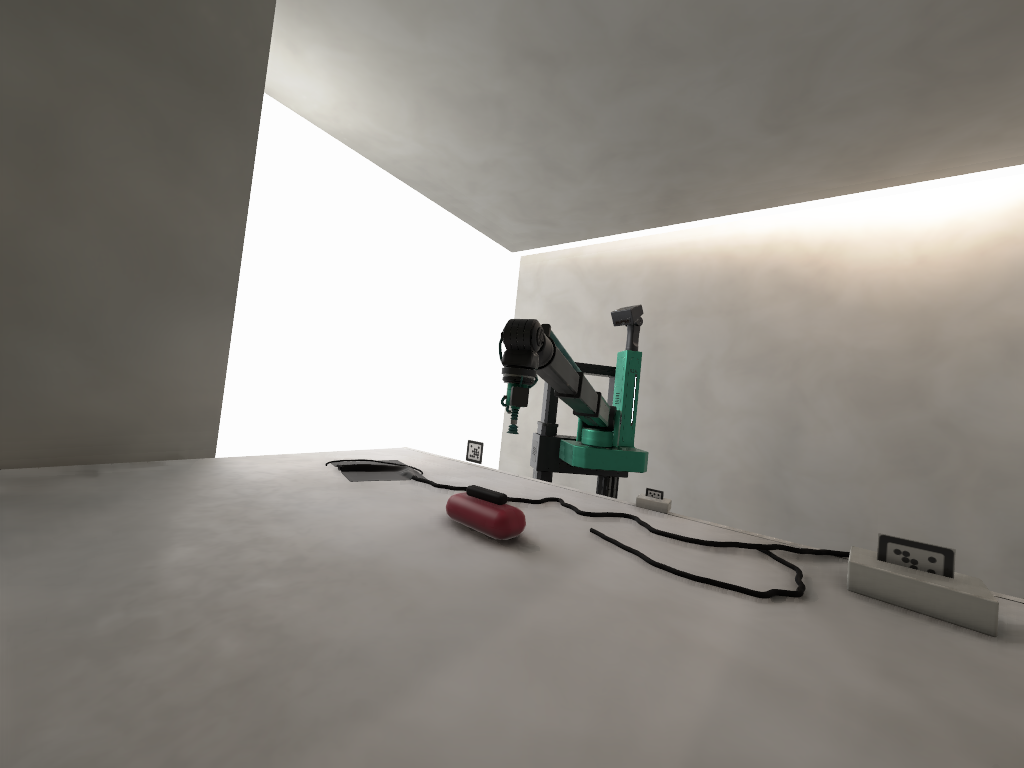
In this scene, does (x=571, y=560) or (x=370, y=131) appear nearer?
(x=571, y=560)

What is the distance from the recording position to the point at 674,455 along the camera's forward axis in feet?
9.507

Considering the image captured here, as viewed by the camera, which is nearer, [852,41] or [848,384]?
[852,41]

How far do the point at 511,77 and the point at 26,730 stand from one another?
223.1 centimetres

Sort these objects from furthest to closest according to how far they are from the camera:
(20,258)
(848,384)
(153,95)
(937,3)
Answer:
(848,384) > (937,3) > (153,95) > (20,258)

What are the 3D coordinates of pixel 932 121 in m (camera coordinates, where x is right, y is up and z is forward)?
(1.921, 1.199, 1.730)

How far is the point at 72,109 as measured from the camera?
959 mm

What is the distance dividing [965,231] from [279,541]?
348.3 cm

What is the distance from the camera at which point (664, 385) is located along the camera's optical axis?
298.7 cm

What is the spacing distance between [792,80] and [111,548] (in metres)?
2.561

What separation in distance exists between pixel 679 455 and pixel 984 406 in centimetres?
157.6

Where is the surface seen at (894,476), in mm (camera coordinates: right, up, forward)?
(2224, -538, 2201)

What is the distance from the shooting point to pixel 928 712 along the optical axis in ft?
1.303

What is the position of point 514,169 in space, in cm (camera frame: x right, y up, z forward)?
(1.6, 137.2, 242.2)

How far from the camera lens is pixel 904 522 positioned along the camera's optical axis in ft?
7.090

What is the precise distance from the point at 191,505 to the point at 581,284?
3.233m

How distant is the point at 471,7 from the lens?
143.6cm

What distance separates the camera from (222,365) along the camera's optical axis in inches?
49.10

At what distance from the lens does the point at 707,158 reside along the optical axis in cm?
213.2

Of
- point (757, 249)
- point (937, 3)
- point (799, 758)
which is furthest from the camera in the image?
point (757, 249)

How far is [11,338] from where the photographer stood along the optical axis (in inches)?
35.63

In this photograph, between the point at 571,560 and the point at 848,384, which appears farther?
the point at 848,384

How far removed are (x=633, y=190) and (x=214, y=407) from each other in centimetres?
258.0
